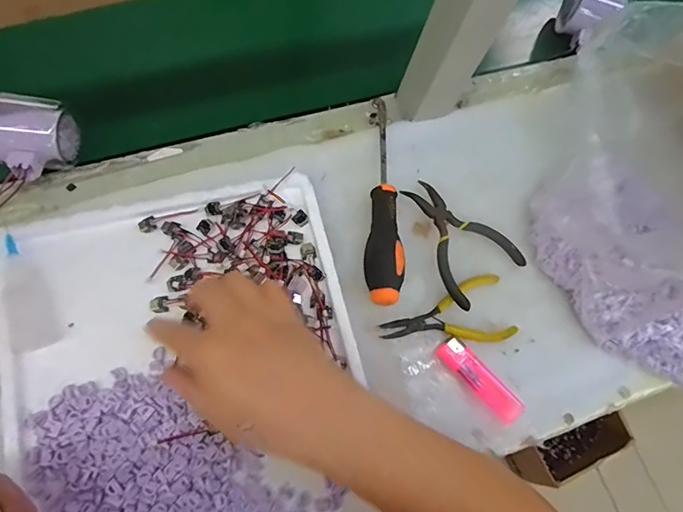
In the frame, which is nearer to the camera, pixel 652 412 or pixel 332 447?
pixel 332 447

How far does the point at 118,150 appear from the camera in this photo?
1.404ft

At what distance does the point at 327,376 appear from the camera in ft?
0.954

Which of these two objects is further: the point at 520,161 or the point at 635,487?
the point at 635,487

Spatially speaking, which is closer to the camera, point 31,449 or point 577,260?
point 31,449

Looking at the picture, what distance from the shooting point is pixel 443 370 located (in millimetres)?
386

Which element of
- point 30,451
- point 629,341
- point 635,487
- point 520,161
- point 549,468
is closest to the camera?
point 30,451

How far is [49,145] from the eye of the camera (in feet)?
1.231

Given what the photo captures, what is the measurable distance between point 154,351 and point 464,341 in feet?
0.806

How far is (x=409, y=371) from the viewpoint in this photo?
38.6 centimetres

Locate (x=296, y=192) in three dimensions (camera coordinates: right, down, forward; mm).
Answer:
(-39, -55, 406)

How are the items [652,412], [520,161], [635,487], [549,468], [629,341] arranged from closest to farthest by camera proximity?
1. [629,341]
2. [520,161]
3. [549,468]
4. [635,487]
5. [652,412]

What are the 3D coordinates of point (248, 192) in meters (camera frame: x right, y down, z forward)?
(-0.079, -0.053, 0.395)

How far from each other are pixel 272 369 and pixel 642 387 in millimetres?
325

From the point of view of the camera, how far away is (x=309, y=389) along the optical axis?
0.288m

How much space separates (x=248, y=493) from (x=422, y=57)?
0.372 meters

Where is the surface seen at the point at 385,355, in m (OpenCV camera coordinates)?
(0.036, 0.082, 0.388)

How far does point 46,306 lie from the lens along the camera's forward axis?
1.138ft

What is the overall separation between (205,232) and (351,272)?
0.126 metres

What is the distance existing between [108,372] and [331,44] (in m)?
0.368

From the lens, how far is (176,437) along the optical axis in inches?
12.82

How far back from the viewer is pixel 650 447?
78.87 inches

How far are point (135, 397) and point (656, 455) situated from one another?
2311mm
